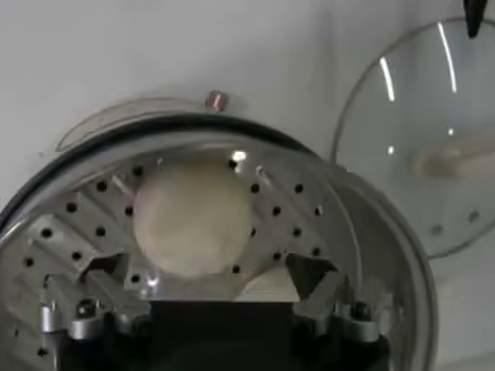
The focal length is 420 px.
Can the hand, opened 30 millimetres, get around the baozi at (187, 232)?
No.
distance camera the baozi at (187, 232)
Approx. 24.1 centimetres.
